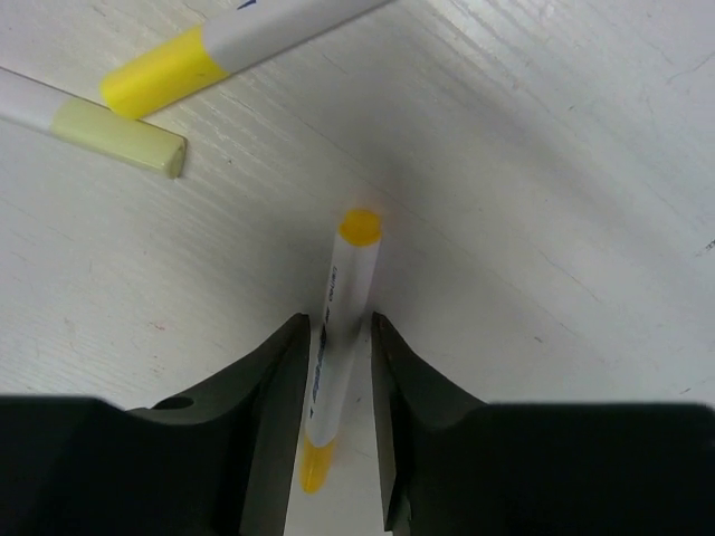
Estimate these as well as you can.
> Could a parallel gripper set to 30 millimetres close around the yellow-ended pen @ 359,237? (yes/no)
yes
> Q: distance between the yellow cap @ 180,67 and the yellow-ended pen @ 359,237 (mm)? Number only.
62
